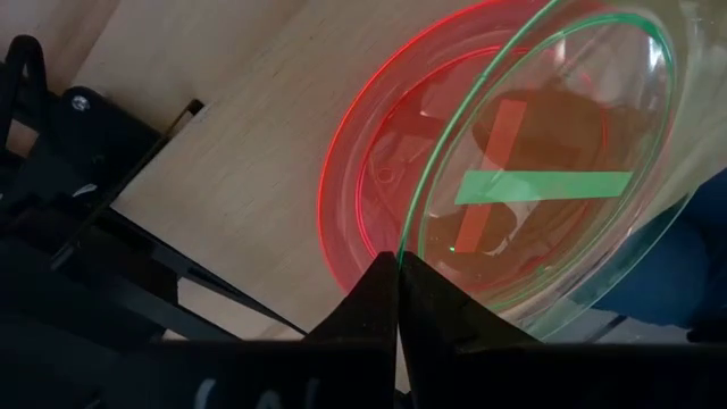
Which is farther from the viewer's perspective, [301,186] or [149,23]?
[149,23]

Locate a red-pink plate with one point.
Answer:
(364, 194)

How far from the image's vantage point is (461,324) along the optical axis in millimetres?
64

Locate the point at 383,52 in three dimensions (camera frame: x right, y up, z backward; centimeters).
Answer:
(0.6, 5.7, -13.4)

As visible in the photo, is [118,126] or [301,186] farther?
[118,126]

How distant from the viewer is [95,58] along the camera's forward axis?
0.236 metres

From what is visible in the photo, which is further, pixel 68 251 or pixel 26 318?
pixel 68 251

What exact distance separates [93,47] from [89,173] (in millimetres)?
81

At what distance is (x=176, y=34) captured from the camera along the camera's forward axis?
0.785ft

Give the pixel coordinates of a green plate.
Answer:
[545, 181]

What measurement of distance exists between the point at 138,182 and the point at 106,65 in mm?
153

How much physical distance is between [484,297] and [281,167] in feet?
0.388

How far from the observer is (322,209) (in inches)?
6.29

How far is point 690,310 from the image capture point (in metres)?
0.681

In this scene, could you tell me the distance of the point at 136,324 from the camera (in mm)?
159

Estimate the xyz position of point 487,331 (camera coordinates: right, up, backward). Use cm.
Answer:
(2.1, -2.1, -6.2)

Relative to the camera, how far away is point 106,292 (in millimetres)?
157

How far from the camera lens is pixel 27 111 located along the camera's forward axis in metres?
0.226

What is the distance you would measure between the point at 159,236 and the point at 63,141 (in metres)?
0.143
